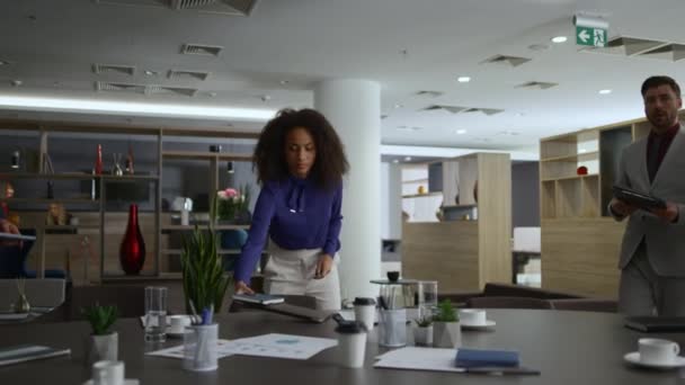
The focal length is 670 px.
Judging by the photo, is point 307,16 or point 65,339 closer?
point 65,339

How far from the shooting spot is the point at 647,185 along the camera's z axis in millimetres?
2809

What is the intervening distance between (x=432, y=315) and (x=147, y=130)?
15.8ft

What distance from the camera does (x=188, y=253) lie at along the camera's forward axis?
172cm

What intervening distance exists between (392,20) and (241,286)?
13.6ft

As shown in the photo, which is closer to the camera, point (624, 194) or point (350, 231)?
point (624, 194)

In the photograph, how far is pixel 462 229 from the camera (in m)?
9.45

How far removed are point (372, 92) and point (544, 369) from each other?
719 cm

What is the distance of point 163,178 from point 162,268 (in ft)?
15.1

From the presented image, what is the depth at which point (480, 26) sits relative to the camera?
6.11 metres

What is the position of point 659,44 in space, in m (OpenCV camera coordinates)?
(3.13, -1.46, 6.64)

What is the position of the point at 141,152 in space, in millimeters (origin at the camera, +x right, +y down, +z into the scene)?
(-3653, -726, 12203)

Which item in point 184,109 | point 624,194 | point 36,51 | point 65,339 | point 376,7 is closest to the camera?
point 65,339

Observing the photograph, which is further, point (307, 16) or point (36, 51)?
point (36, 51)

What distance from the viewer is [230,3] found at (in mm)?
5414

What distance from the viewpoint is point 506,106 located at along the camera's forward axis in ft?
32.9

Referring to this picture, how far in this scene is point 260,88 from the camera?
8789mm

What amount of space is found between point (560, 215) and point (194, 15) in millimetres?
4864

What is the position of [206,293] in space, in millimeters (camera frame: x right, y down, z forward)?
(-345, 256, 1707)

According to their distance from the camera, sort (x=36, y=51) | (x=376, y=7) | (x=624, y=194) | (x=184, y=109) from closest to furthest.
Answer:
(x=624, y=194)
(x=376, y=7)
(x=36, y=51)
(x=184, y=109)

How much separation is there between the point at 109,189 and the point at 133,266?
21.5 feet

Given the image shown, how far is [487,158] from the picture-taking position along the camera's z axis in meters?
9.31

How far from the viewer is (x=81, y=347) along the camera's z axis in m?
1.58
